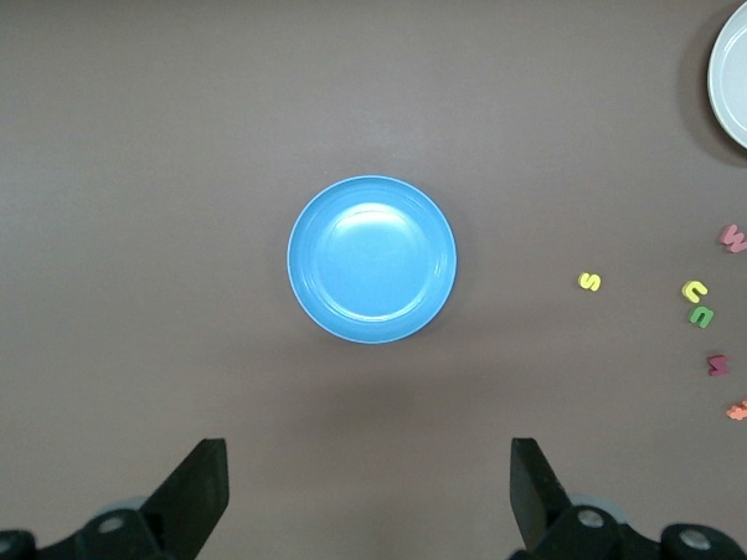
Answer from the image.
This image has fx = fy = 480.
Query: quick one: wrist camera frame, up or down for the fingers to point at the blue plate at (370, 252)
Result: up
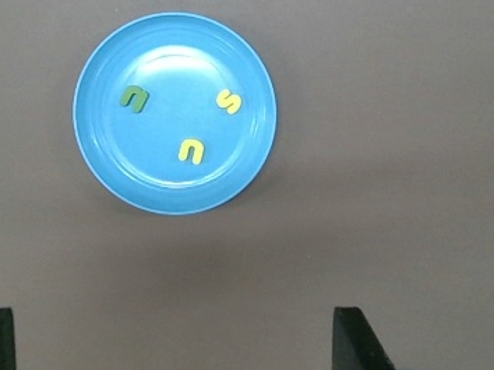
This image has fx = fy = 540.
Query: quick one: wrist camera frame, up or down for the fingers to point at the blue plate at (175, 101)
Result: up
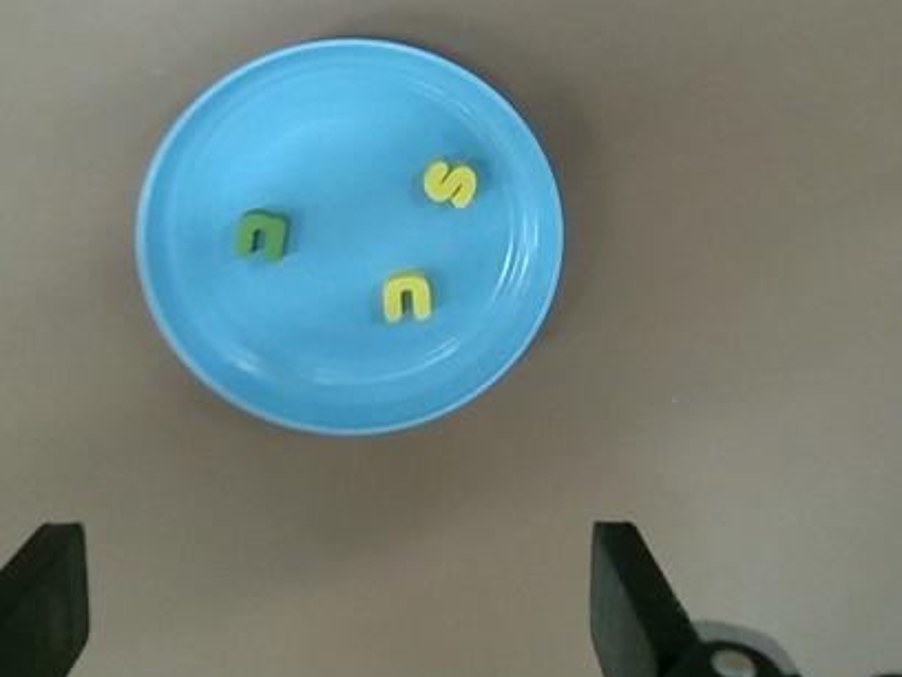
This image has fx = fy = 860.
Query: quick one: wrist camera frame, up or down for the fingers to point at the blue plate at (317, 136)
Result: up
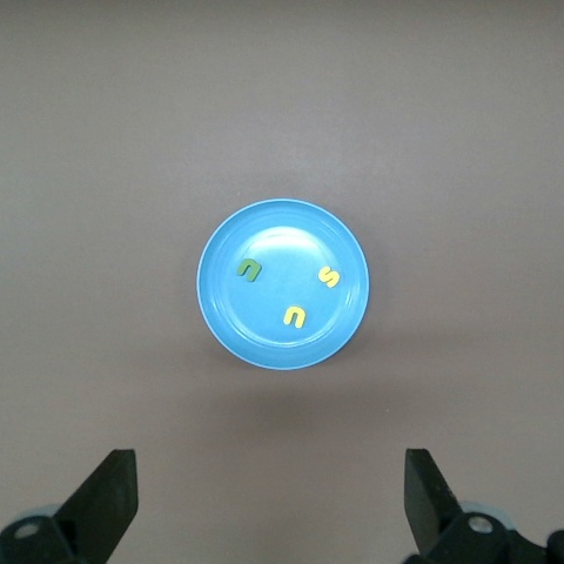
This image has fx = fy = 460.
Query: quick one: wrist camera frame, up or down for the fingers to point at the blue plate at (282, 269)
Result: up
